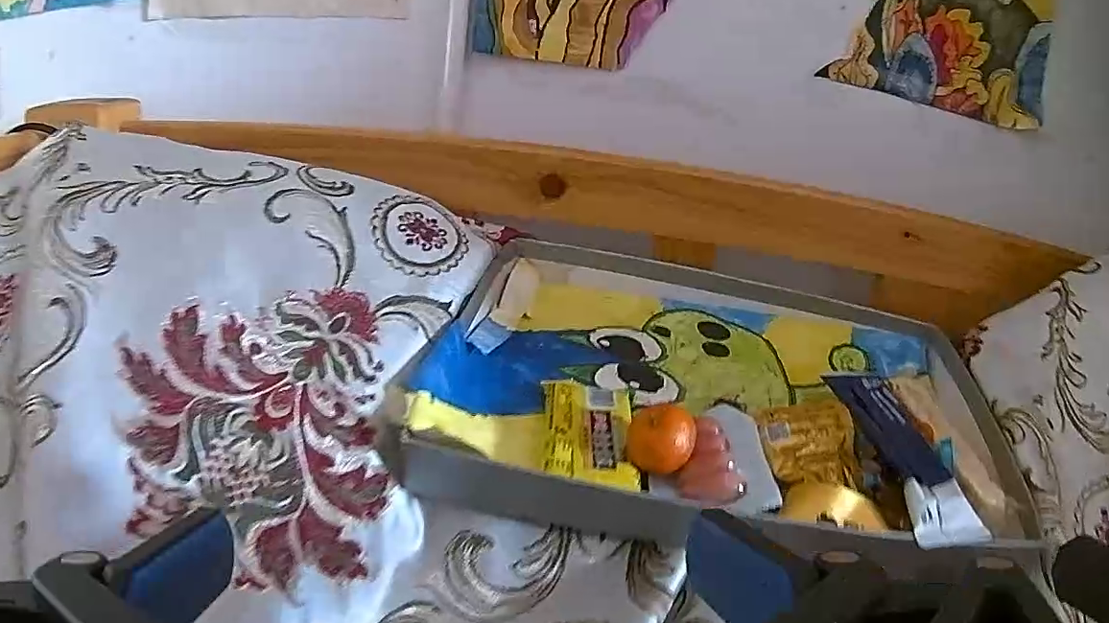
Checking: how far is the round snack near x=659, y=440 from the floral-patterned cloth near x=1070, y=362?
Just about 0.320 m.
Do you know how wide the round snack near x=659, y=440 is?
Best guess: 0.036 m.
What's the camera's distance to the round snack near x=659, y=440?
It's about 0.343 m away.
